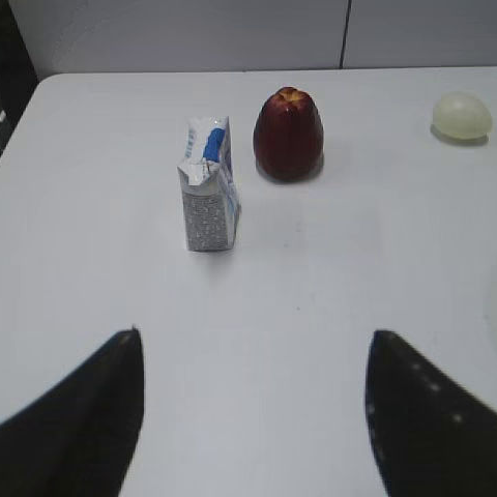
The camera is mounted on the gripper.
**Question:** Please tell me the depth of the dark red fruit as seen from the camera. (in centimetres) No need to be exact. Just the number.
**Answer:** 43

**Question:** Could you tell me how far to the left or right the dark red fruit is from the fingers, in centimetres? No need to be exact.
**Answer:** right by 3

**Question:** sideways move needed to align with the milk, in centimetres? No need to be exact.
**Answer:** left by 3

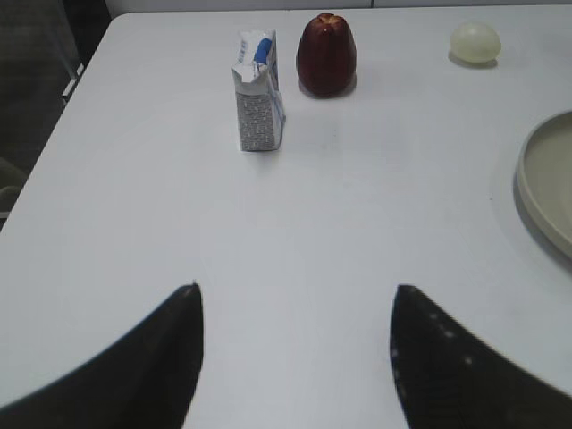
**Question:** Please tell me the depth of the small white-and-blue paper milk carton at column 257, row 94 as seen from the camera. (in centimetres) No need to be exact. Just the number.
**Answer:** 40

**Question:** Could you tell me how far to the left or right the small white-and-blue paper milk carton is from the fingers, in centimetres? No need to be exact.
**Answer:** left by 3

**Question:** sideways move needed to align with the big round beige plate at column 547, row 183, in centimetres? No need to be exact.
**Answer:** right by 23

